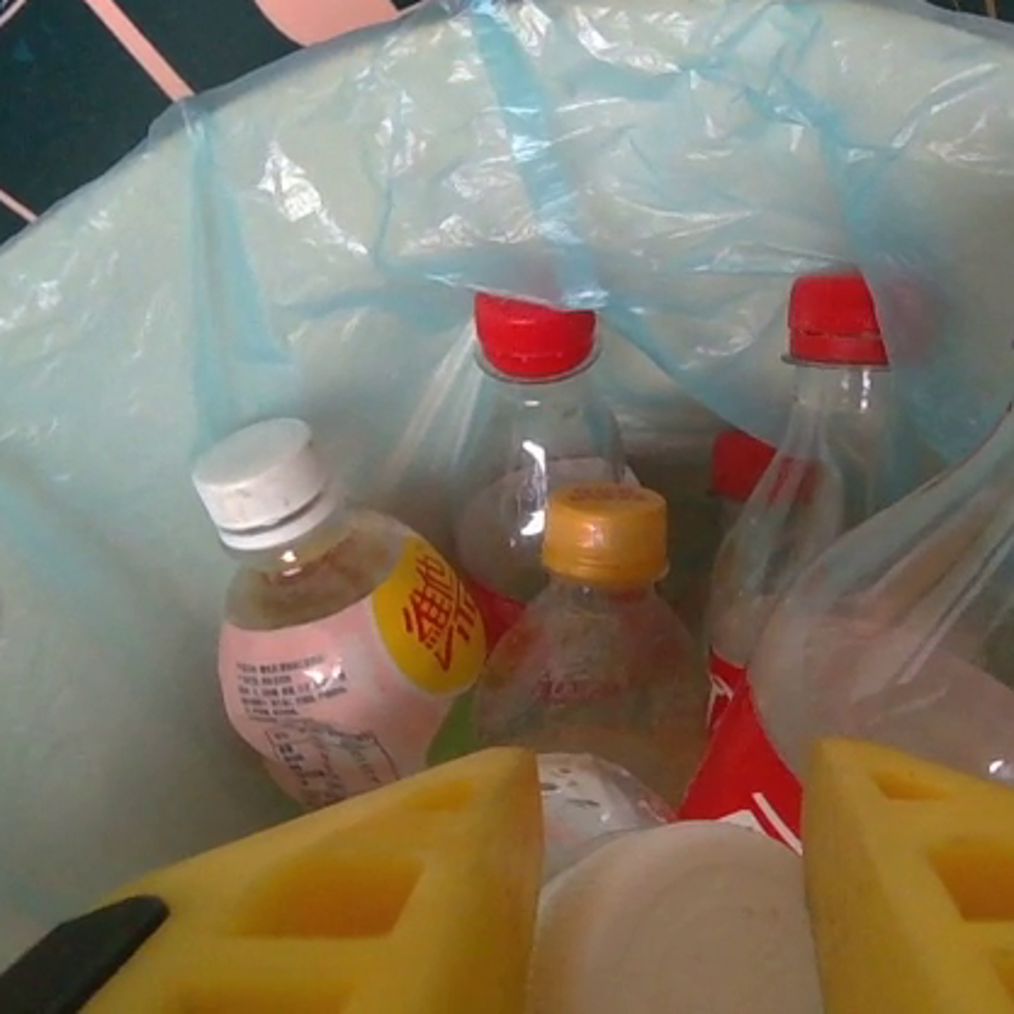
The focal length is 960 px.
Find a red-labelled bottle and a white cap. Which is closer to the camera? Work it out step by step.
Red-labelled bottle: at (548, 436), depth: about 25.4 cm
White cap: at (263, 485), depth: about 22.2 cm
Depths: 22.2 < 25.4
Closer: white cap
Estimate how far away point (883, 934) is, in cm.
6.4
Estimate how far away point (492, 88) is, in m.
0.21
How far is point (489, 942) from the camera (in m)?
0.07
